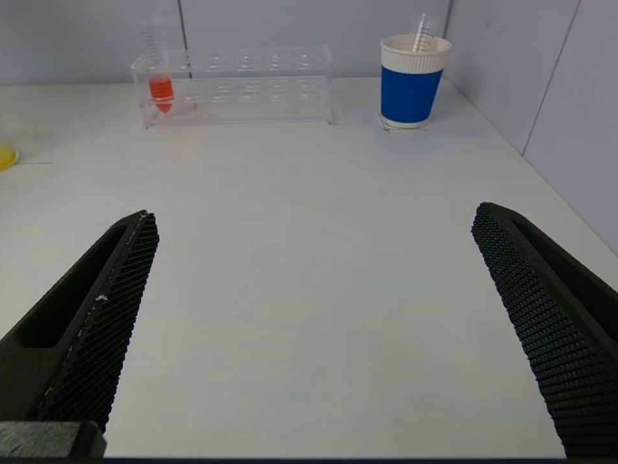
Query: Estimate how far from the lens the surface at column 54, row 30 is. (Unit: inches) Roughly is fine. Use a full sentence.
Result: In camera coordinates, the surface at column 54, row 30 has a depth of 24 inches.
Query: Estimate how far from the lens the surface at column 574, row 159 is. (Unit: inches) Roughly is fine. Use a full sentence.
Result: In camera coordinates, the surface at column 574, row 159 has a depth of 15 inches.
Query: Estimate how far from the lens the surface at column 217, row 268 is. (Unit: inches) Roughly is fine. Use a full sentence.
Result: In camera coordinates, the surface at column 217, row 268 has a depth of 12 inches.
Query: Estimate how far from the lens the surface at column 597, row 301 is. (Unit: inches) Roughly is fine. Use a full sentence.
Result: In camera coordinates, the surface at column 597, row 301 has a depth of 4 inches.
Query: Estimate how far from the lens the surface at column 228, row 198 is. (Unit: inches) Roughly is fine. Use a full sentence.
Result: In camera coordinates, the surface at column 228, row 198 has a depth of 15 inches.
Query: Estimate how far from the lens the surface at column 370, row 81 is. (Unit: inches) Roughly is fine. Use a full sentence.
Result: In camera coordinates, the surface at column 370, row 81 has a depth of 26 inches.
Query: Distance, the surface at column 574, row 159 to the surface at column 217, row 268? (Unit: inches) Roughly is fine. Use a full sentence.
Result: distance from the surface at column 574, row 159 to the surface at column 217, row 268 is roughly 13 inches
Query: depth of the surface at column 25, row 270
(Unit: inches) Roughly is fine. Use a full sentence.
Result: In camera coordinates, the surface at column 25, row 270 has a depth of 12 inches.
